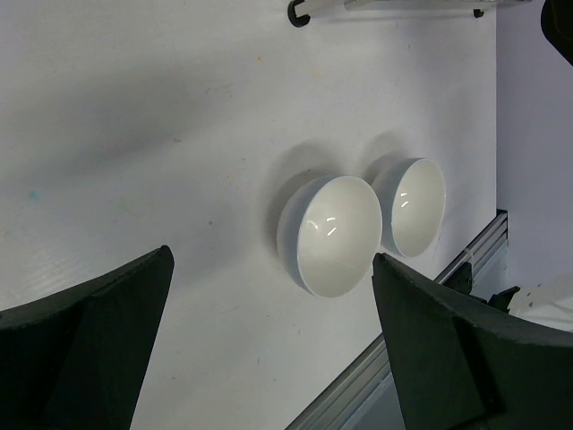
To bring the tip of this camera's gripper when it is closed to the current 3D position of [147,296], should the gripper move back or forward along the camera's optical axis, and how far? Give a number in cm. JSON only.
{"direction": "back", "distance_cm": 2.6}

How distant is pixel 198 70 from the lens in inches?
10.84

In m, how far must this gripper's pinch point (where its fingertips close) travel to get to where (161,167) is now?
0.16

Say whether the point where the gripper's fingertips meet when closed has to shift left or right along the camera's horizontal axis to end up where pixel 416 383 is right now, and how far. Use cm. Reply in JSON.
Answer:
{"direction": "right", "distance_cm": 4.3}

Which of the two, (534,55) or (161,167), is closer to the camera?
(161,167)

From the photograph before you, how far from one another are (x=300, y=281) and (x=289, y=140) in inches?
5.43

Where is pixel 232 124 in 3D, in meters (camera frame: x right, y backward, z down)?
(-0.046, -0.303, -0.080)

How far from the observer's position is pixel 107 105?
239mm

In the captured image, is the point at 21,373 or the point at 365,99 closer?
the point at 21,373

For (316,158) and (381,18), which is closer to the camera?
(316,158)

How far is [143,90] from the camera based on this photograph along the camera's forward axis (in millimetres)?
252

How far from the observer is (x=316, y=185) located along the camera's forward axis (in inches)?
12.06

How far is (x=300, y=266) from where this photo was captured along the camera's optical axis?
298 mm

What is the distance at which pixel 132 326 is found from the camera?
0.11 metres

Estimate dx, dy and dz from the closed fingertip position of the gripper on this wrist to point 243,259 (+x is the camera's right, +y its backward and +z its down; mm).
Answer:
(-34, -185, 22)

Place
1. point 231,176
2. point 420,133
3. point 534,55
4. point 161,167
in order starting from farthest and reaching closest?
point 534,55 → point 420,133 → point 231,176 → point 161,167

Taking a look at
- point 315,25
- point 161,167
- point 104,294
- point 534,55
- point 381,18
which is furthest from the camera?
point 534,55

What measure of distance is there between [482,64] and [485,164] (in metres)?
0.18

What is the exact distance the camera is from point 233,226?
0.32 m

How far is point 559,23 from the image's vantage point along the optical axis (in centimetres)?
24.4

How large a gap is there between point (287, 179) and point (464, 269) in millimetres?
462

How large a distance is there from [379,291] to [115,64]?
0.23 meters

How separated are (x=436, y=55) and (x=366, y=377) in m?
0.47

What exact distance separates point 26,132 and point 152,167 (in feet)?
0.26

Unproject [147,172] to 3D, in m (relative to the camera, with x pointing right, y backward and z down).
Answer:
(-0.104, -0.264, -0.034)

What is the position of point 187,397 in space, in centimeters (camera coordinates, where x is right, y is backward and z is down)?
(-9.0, -32.2, 16.6)

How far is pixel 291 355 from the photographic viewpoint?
0.40 m
